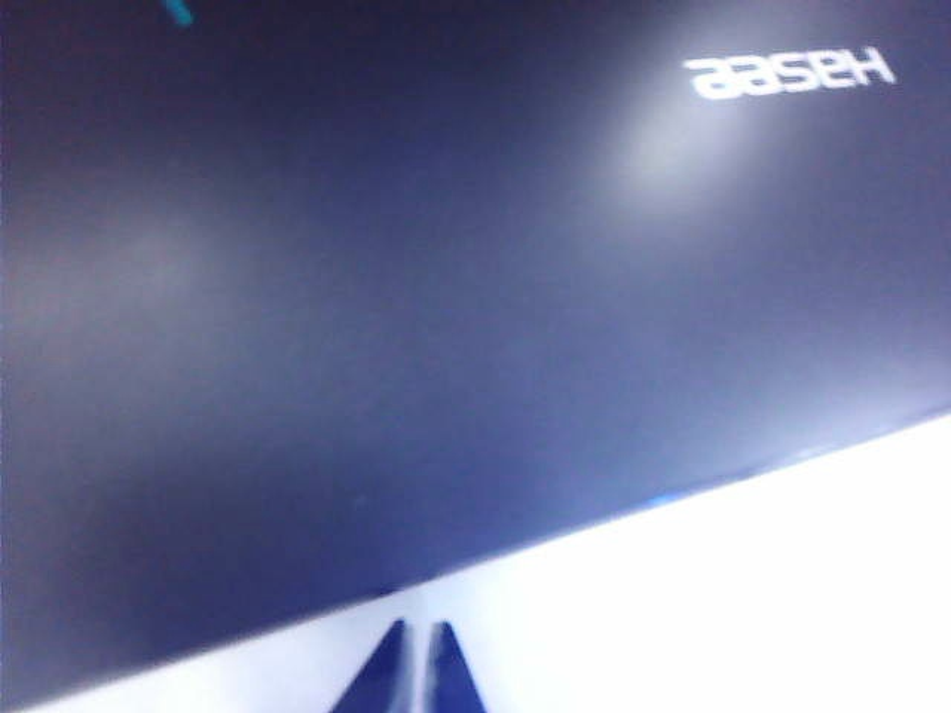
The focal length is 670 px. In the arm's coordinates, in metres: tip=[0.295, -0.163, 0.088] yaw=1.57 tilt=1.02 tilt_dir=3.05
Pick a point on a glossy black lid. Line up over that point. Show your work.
Glossy black lid: at (448, 297)
Spot straight below the gripper: (422, 628)
Error right in the image ≈ 0.000 m
Error up in the image ≈ 0.047 m
Image right, in the arm's axes = (cos(yaw), sin(yaw)) = (cos(1.57), sin(1.57)) = (0.001, 1.000)
Image up, in the arm's axes = (-sin(yaw), cos(yaw)) = (-1.000, 0.001)
Move = error right × image right + error up × image up = 0.000 × (0.001, 1.000) + 0.047 × (-1.000, 0.001) = (-0.047, 0.000) m
New position = tip + move = (0.295, -0.163) + (-0.047, 0.000) = (0.248, -0.163) m
Length of the move = √((-0.047)² + 0.000²) = 0.047 m
Lined up already (within 0.02 m)? 0.047 ≥ 0.02, so no
